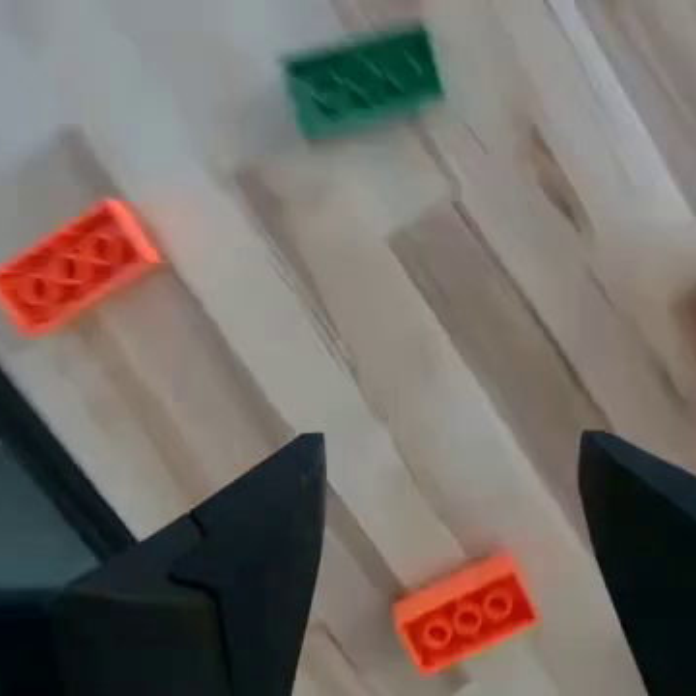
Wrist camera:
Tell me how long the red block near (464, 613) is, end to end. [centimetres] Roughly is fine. 7 centimetres
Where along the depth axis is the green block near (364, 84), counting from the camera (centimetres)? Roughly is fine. 26 centimetres
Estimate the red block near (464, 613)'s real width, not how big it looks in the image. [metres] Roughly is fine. 0.04 metres
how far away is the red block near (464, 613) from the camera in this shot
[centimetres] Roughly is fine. 31 centimetres
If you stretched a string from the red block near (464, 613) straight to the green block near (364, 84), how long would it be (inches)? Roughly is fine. 10 inches
